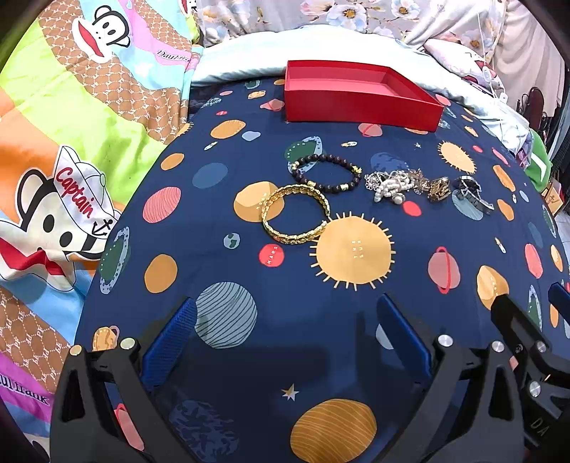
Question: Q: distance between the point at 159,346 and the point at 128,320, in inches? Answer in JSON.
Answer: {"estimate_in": 4.3}

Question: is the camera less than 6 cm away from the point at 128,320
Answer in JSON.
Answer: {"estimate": false}

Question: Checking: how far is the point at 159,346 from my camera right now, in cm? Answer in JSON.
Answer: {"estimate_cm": 6.9}

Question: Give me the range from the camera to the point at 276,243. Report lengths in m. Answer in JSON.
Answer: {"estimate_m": 0.173}

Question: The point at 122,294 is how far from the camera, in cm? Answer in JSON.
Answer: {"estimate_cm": 15.1}

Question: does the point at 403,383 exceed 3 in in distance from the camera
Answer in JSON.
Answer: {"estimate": true}

